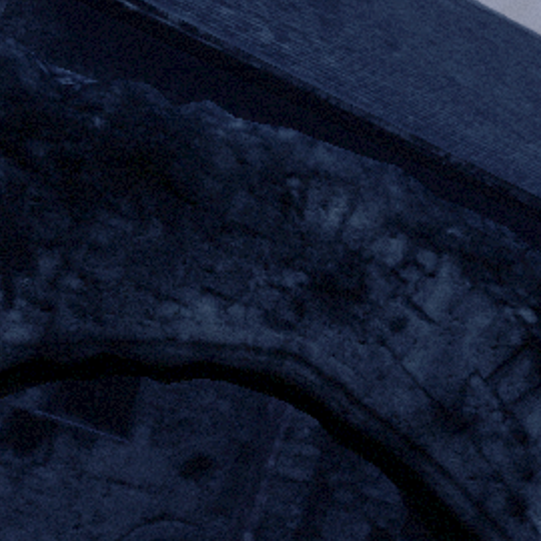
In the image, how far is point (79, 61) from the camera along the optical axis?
749 centimetres

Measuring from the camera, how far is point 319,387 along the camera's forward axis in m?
3.03

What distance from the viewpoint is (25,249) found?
9.69ft

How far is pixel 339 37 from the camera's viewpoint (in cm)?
953

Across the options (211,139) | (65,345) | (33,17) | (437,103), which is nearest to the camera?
(65,345)

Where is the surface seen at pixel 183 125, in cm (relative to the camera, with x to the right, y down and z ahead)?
(-41, -68, 317)

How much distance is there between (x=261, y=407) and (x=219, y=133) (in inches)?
182

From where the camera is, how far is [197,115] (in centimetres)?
323

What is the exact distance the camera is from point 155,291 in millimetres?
3002

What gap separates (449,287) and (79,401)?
5.16 m

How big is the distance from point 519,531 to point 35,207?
2.76 meters

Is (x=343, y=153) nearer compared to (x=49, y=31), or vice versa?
(x=343, y=153)

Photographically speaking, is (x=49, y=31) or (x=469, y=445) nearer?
(x=469, y=445)

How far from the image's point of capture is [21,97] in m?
3.09

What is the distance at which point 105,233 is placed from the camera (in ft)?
9.90

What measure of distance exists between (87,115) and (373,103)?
593cm

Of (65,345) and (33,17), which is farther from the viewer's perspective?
(33,17)

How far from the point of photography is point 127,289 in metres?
2.99

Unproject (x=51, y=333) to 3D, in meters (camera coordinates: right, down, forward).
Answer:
(-0.98, 0.30, 2.92)

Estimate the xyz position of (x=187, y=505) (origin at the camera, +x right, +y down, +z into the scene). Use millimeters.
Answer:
(-892, 2590, 6863)

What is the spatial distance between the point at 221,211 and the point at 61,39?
5.35 m

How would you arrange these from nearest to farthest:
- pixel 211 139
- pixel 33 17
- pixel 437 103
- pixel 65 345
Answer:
pixel 65 345 → pixel 211 139 → pixel 33 17 → pixel 437 103

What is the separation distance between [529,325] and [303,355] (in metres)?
1.19
